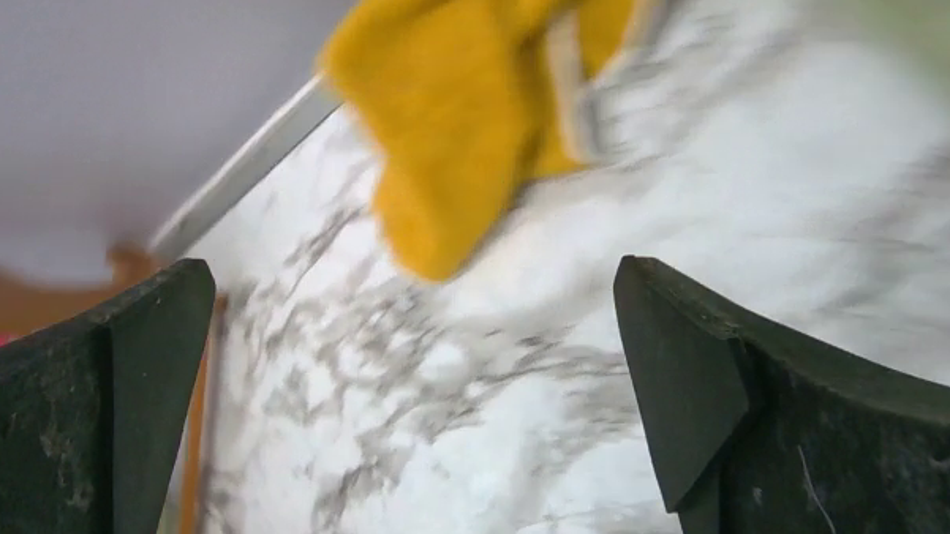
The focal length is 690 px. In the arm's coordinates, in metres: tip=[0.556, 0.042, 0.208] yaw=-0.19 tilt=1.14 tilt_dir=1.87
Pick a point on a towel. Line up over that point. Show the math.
Towel: pixel (508, 0)
Going straight down, the gripper lands at: (755, 246)
Error right in the image: about -0.096 m
Error up in the image: about 0.116 m
Image right, in the arm's axes = (cos(yaw), sin(yaw)) = (cos(-0.19), sin(-0.19)) = (0.982, -0.189)
Image up, in the arm's axes = (-sin(yaw), cos(yaw)) = (0.189, 0.982)
Move = error right * image right + error up * image up = -0.096 * (0.982, -0.189) + 0.116 * (0.189, 0.982) = (-0.072, 0.132) m
New position = tip + move = (0.556, 0.042) + (-0.072, 0.132) = (0.484, 0.174) m
Distance to move = sqrt((-0.072)^2 + 0.132^2) = 0.150 m
Lined up to begin with (within 0.02 m)? 0.150 >= 0.02, so no
